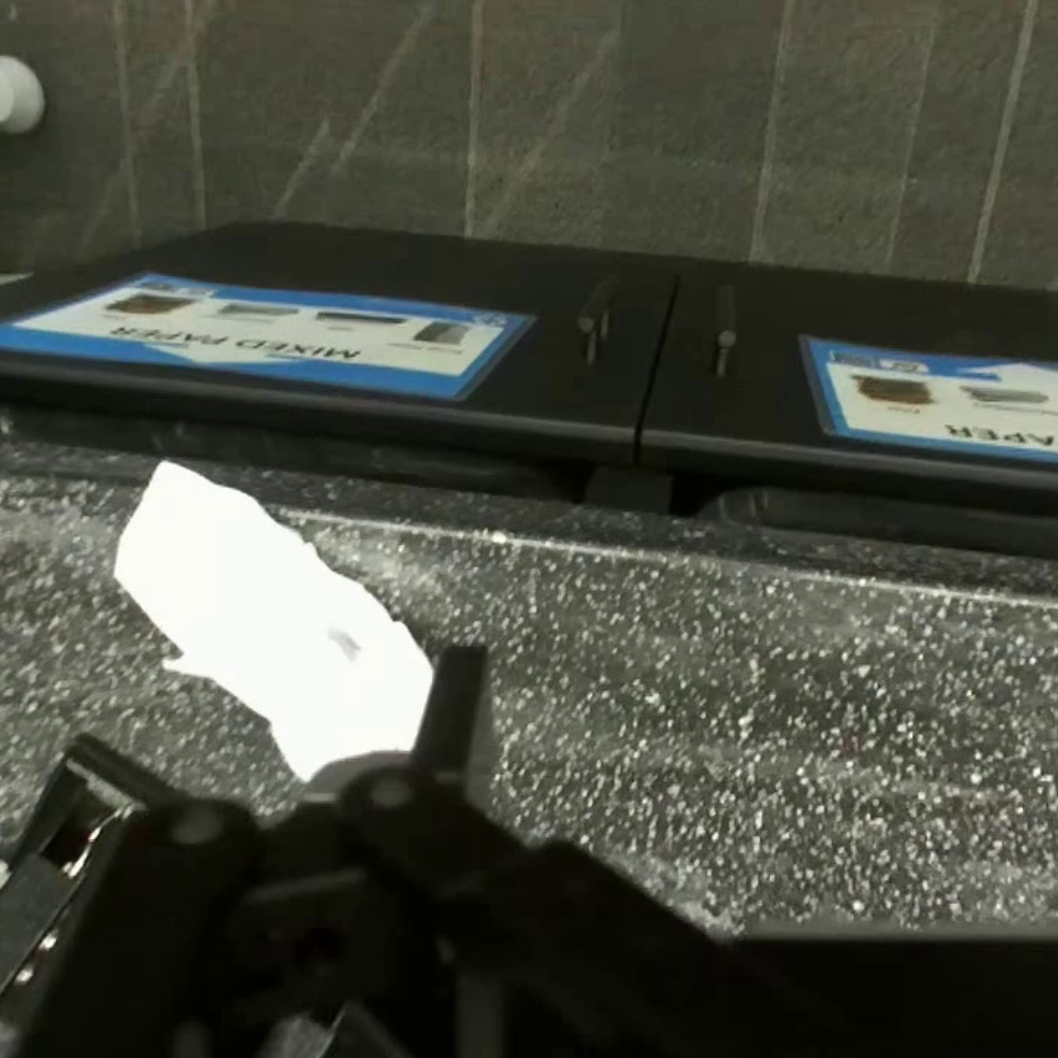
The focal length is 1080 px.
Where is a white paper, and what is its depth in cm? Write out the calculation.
Position in the image: (282, 629)
Opposite edges: (219, 684), (323, 561)
Size in the image = √((323 - 219)² + (684 - 561)²) = 161 px
Real size ≈ 5.3 cm
Distance from the camera = focal length · real size / size in the image = 1080 · 5.3 / 161 = 35.6 cm
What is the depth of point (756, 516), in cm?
54.9
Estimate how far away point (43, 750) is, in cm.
42.0
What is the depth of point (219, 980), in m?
0.093
